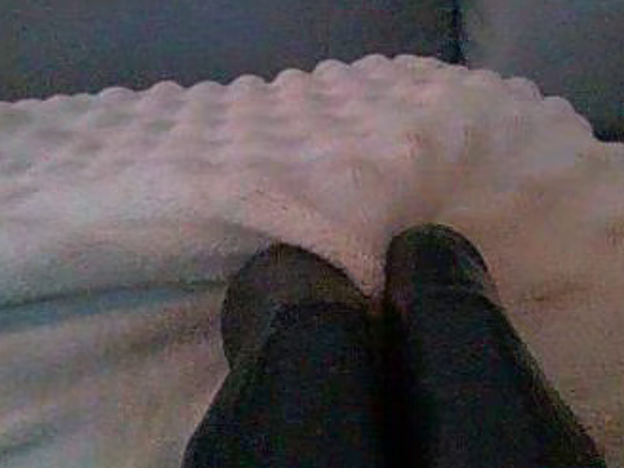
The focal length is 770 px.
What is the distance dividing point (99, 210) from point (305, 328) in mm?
47

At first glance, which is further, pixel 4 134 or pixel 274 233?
pixel 4 134

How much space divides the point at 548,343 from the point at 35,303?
0.229 ft

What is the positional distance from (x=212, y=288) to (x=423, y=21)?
21.48 inches

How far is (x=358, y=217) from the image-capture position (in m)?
0.099

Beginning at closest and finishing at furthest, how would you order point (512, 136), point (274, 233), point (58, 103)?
point (274, 233)
point (512, 136)
point (58, 103)

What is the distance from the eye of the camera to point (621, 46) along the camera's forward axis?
1.934 feet

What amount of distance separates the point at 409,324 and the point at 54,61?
58.3cm

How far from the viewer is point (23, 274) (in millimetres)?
102

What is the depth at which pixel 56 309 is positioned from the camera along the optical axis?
0.102m

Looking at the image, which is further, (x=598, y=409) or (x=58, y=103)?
(x=58, y=103)

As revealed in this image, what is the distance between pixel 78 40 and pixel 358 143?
1.691 ft

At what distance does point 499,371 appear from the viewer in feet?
0.221

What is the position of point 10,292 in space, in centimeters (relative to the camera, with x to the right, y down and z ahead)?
(-4.0, 0.8, 10.2)

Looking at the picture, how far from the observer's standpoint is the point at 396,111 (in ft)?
0.542

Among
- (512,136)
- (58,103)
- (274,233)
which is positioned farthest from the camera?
(58,103)

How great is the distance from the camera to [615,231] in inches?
5.11

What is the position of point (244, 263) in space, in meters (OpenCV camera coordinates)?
(-0.009, 0.004, 0.097)

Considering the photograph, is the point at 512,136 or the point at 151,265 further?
the point at 512,136

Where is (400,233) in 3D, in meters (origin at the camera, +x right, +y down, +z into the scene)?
(0.011, 0.000, 0.099)

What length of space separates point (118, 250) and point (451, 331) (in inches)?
1.93

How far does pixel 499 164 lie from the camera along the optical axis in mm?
141

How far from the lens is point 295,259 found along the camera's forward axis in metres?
0.090
